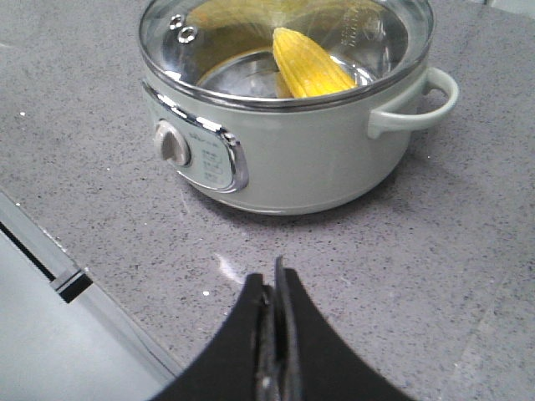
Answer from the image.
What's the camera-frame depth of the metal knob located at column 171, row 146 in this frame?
32.4 centimetres
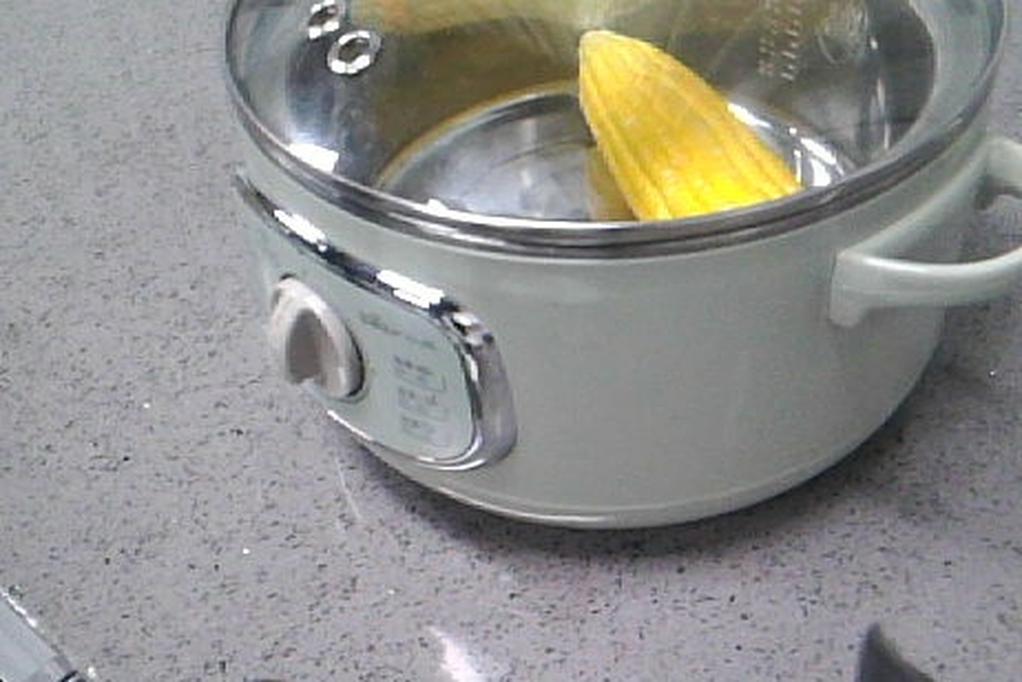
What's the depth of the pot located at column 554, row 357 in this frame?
29.3 centimetres
